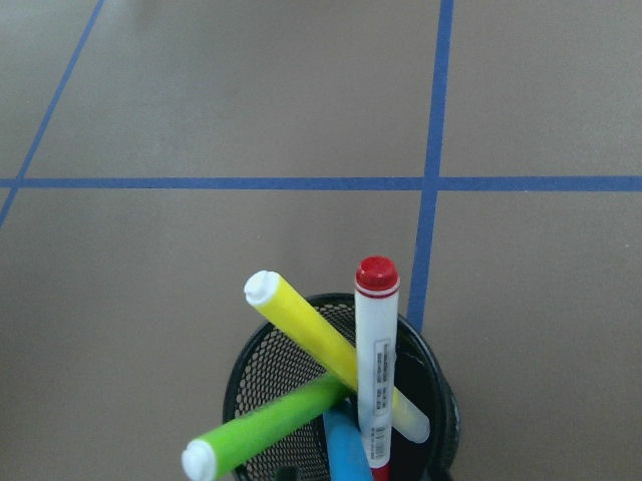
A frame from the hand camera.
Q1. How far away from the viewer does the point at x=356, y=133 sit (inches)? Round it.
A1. around 13 inches

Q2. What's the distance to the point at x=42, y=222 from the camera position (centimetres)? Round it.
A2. around 42 centimetres

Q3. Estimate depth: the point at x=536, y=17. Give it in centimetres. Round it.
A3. around 33 centimetres

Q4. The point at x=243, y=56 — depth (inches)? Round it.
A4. around 16 inches

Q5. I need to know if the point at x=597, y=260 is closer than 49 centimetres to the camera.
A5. yep

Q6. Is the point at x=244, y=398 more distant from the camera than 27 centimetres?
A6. nope

